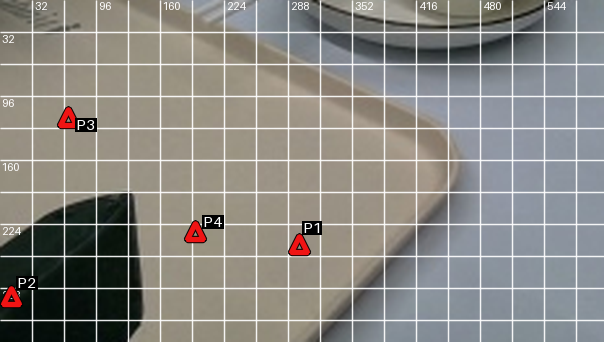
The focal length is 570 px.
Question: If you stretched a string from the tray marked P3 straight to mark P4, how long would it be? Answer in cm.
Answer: about 10.4 centimeters

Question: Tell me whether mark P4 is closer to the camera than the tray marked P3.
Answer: yes

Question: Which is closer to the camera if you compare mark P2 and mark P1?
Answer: mark P2

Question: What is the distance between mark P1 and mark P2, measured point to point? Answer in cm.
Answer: about 15.8 centimeters

